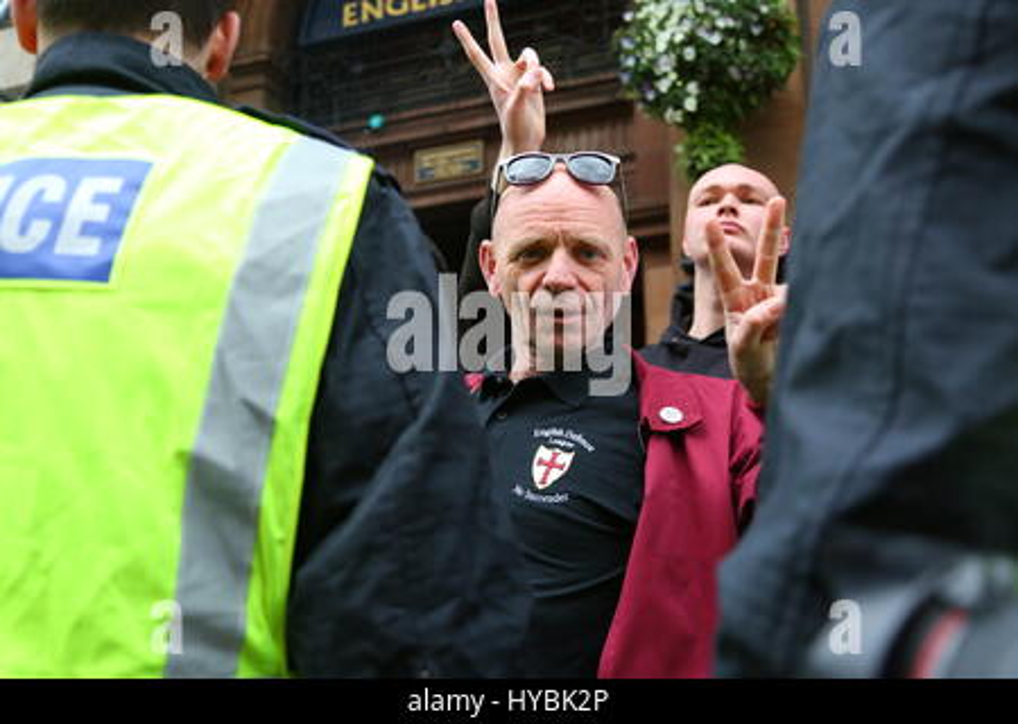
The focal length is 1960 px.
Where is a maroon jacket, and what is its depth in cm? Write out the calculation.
Position in the image: (682, 521)
Opposite edges: (657, 677), (706, 378)
Size in pixels = sqrt((706 - 657)^2 + (677 - 378)^2) = 303 px
True size ≈ 32.6 cm
Depth = focal length * true size / size in pixels = 1960 * 32.6 / 303 = 210.9 cm
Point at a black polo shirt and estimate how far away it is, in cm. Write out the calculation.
Position in the image: (566, 505)
Opposite edges: (557, 374), (580, 675)
Size in pixels = sqrt((580 - 557)^2 + (675 - 374)^2) = 302 px
True size ≈ 33.5 cm
Depth = focal length * true size / size in pixels = 1960 * 33.5 / 302 = 217.4 cm
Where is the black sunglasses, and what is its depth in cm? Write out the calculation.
Position in the image: (573, 164)
Opposite edges: (496, 177), (620, 173)
Size in pixels = sqrt((620 - 496)^2 + (177 - 173)^2) = 124 px
True size ≈ 15.3 cm
Depth = focal length * true size / size in pixels = 1960 * 15.3 / 124 = 241.8 cm
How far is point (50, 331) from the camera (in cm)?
166.8
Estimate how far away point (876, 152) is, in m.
1.39
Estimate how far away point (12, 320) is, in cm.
167.8
